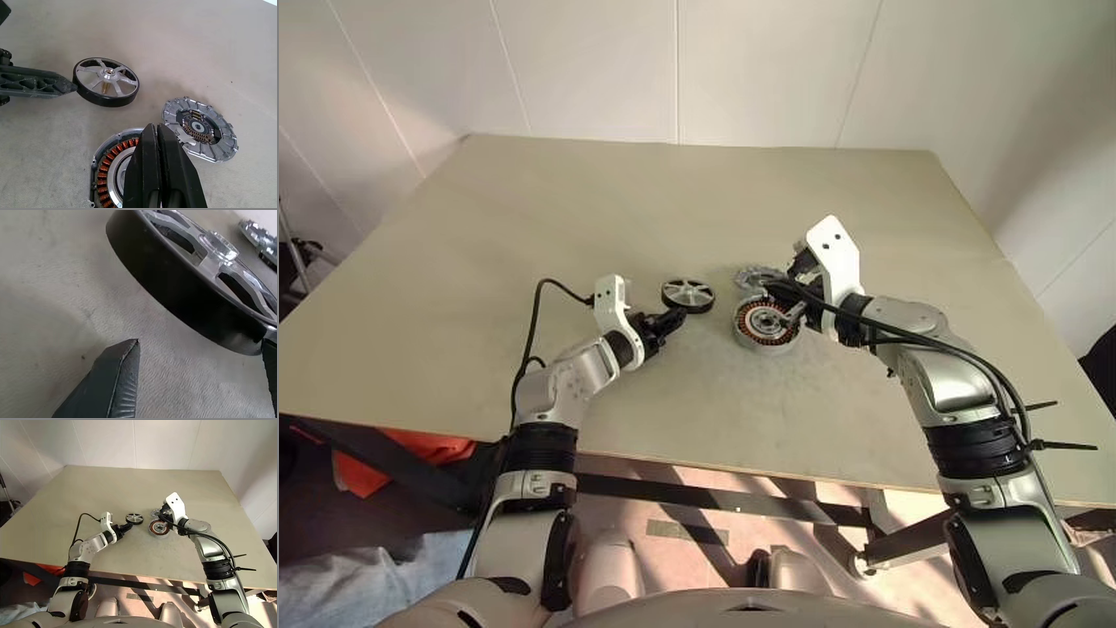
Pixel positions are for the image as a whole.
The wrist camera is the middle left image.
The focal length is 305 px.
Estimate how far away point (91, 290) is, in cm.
11.1
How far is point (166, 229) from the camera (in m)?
0.14
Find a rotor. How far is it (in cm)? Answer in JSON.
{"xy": [194, 281], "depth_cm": 9.5}
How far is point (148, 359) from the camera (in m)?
0.11
